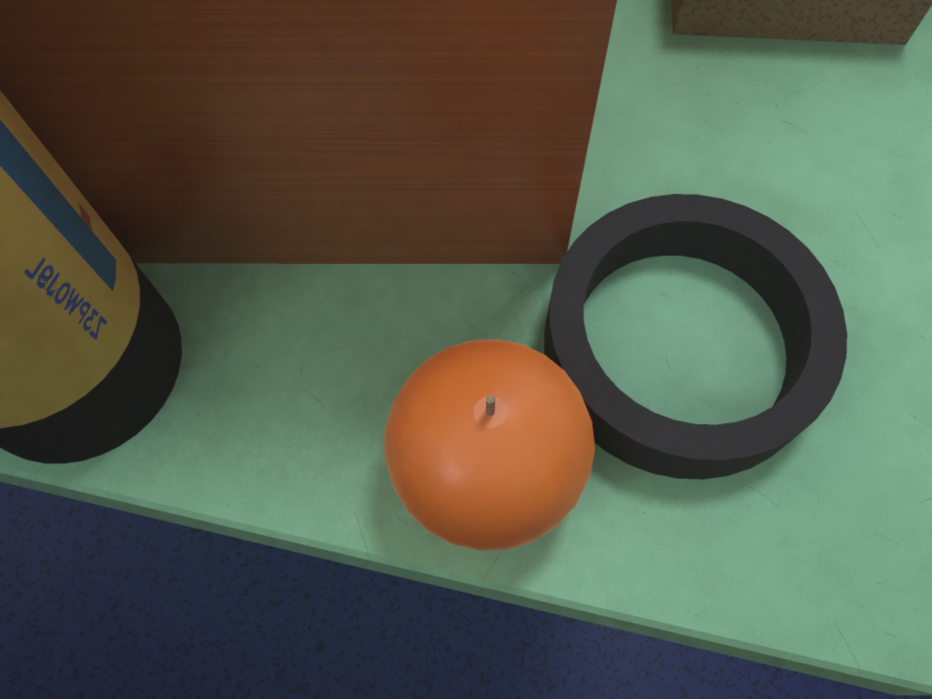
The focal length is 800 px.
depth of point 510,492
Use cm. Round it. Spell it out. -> Twenty-two centimetres.
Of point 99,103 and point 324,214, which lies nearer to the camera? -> Point 99,103.
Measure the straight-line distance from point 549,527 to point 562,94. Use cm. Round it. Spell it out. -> Twelve centimetres.
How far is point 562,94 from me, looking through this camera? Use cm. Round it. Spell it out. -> Twenty-two centimetres.
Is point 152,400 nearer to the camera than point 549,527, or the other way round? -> Point 549,527.
